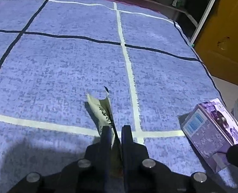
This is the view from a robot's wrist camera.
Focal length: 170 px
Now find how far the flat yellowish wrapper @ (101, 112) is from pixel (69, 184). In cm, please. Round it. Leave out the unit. 9
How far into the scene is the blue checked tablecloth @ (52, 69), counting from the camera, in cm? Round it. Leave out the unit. 19
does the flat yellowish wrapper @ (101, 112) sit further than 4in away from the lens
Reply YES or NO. YES
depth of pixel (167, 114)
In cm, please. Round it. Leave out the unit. 19
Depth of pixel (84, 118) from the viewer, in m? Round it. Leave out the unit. 0.16
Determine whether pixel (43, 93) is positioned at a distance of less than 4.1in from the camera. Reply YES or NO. NO
